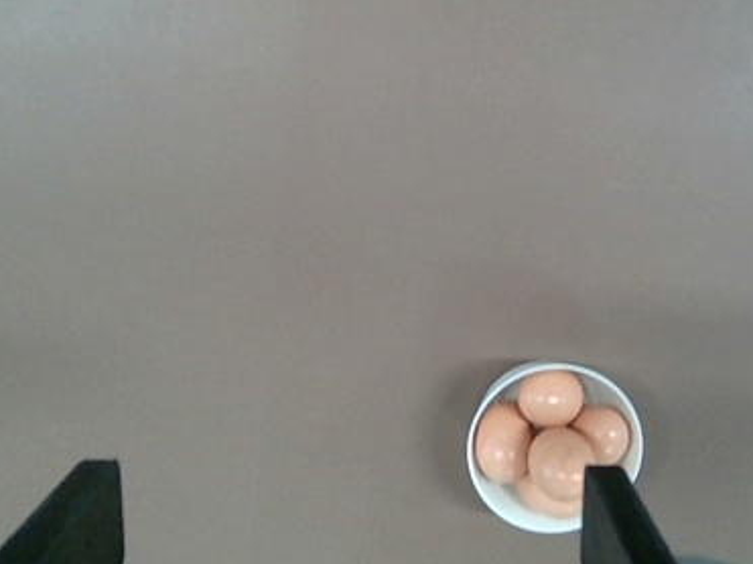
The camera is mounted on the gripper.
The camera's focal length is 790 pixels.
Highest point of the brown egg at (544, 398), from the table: 0.048 meters.
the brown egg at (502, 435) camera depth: 0.523 meters.
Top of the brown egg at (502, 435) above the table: 0.051 meters.
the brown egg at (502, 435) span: 0.051 meters.
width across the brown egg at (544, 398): 0.044 meters.
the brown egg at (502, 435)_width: 0.036 meters.
